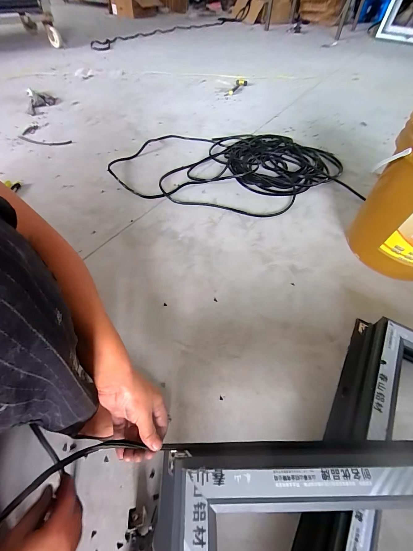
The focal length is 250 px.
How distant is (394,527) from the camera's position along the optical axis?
1.253 ft

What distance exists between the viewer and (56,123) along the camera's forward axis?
1.27 meters

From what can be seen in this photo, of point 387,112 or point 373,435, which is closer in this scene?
point 373,435

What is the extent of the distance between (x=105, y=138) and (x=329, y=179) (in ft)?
3.39

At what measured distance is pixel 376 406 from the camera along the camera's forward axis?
42.1 cm

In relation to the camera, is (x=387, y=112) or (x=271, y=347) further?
(x=387, y=112)

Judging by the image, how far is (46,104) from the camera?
4.464ft

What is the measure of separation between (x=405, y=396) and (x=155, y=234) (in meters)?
0.73

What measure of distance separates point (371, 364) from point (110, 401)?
1.550 feet

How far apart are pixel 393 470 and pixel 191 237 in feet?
2.17

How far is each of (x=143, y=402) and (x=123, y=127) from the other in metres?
1.36

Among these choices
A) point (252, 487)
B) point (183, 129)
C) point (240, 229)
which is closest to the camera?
point (252, 487)

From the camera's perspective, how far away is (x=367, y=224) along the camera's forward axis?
707 mm

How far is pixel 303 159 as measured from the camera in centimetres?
103.7

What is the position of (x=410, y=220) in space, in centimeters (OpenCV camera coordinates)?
(47.2, -12.7, 57.2)

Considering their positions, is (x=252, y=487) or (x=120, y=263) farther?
(x=120, y=263)

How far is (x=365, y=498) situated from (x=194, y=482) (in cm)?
19.9

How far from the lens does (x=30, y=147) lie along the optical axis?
109.5 cm

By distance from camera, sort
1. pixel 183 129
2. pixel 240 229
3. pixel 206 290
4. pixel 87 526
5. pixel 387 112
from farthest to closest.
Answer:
pixel 387 112, pixel 183 129, pixel 240 229, pixel 206 290, pixel 87 526

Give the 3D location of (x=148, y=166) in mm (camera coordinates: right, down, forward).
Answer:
(-250, -467, 1064)

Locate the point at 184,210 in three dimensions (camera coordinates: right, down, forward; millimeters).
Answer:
(-76, -226, 854)

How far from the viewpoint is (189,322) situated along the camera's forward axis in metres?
0.60

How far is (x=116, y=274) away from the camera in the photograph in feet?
2.17
